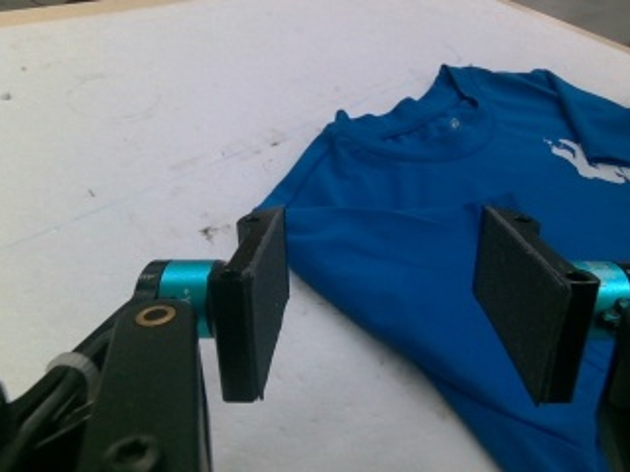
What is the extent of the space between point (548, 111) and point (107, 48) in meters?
0.317

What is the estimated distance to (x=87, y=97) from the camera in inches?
10.15

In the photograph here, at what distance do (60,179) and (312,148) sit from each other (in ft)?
0.400

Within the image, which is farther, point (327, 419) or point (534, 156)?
point (534, 156)

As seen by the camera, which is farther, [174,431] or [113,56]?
[113,56]

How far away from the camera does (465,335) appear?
6.21 inches

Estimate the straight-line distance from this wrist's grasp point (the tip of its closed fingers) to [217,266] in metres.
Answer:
0.045

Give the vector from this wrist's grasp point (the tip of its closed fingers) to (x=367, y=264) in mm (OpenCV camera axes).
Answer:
(4, 10, 65)

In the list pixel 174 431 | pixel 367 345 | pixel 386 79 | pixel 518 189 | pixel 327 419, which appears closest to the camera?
pixel 174 431

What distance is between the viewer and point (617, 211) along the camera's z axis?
23.0 cm

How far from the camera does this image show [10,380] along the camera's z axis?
14.0 centimetres

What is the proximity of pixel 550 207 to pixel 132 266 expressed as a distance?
0.210m

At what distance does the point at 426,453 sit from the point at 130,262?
0.131 m

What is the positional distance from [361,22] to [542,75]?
170 mm

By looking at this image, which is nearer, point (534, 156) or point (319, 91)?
point (534, 156)

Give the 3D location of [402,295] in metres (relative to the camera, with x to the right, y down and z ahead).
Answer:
(0.035, 0.024, 0.167)

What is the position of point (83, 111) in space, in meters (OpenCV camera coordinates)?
(-0.129, -0.070, 0.248)

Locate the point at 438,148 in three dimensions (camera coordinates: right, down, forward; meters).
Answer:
(0.073, -0.052, 0.250)

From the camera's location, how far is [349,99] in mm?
291

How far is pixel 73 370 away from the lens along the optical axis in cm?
6.9

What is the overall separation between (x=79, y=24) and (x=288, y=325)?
297 millimetres

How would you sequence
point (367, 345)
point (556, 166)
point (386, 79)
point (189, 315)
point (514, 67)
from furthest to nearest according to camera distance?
point (514, 67) → point (386, 79) → point (556, 166) → point (367, 345) → point (189, 315)

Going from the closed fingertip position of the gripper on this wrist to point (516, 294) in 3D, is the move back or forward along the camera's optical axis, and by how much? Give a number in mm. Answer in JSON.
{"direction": "back", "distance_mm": 23}

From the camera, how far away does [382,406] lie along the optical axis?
0.144 m

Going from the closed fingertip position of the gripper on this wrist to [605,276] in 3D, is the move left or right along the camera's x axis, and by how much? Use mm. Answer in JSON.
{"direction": "right", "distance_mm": 37}

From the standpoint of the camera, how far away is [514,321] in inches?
3.49

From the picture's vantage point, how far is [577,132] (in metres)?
0.285
